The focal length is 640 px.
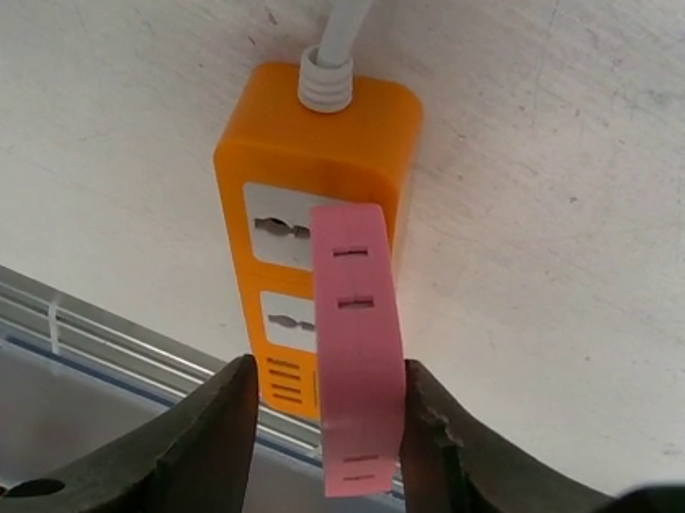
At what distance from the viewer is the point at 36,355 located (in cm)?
39.2

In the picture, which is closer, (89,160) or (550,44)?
(550,44)

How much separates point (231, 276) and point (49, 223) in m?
0.079

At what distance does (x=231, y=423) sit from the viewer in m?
0.114

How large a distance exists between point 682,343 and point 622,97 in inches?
4.36

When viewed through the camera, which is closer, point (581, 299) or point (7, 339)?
point (581, 299)

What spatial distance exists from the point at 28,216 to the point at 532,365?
21.8cm

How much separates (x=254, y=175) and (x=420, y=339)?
126 millimetres

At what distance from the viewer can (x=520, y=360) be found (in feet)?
0.848

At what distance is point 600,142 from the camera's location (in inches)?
6.62

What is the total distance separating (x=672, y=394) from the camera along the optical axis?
250 mm

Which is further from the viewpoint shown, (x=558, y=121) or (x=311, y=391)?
(x=311, y=391)

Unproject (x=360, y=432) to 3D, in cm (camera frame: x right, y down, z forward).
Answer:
(0.4, 3.8, 13.6)

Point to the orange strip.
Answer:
(304, 144)

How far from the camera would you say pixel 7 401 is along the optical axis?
1.589ft

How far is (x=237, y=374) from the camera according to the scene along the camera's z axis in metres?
0.127

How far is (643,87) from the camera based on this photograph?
0.502ft

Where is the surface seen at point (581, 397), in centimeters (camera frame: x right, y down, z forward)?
(10.3, 6.1, 26.9)
